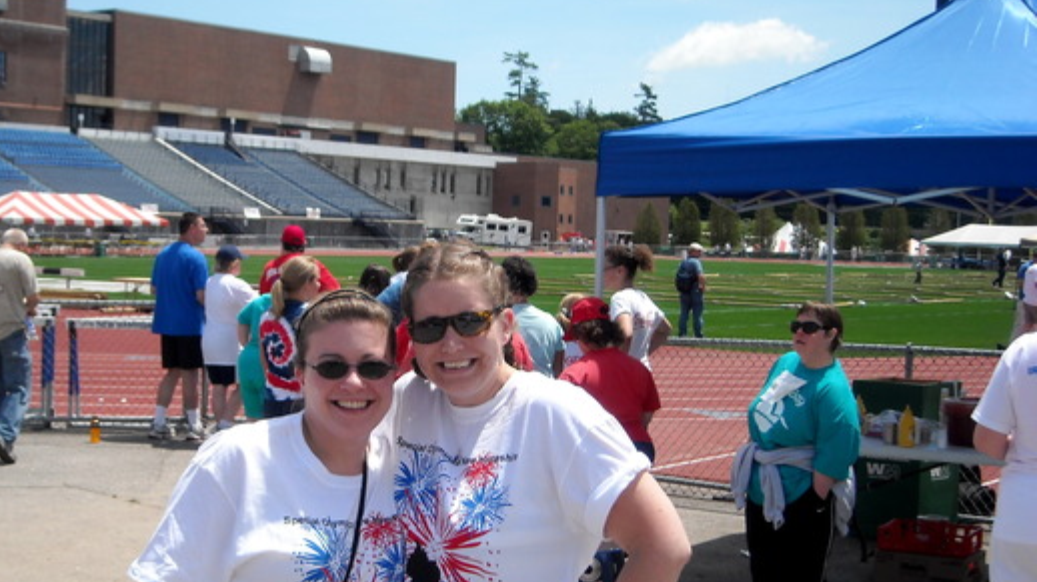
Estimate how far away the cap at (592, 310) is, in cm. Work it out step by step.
Edges: (570, 313), (608, 308)
Physical span ≈ 18.8 cm
Span in the image = √((608 − 570)² + (313 − 308)²) = 38 px
Focal length ≈ 1810 px
Depth = focal length × physical span / span in the image = 1810 × 18.8 / 38 = 895.5 cm
